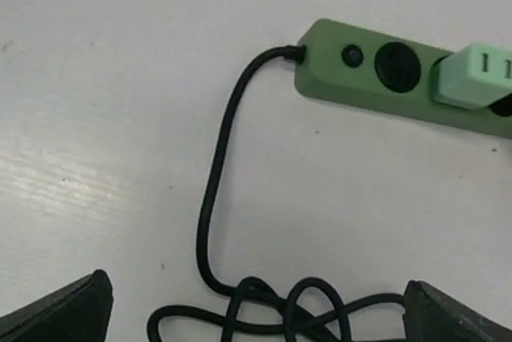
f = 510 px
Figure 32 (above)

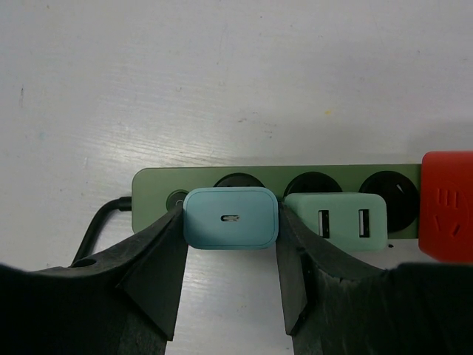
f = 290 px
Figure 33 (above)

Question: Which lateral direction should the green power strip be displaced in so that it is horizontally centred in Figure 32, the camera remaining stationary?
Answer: left

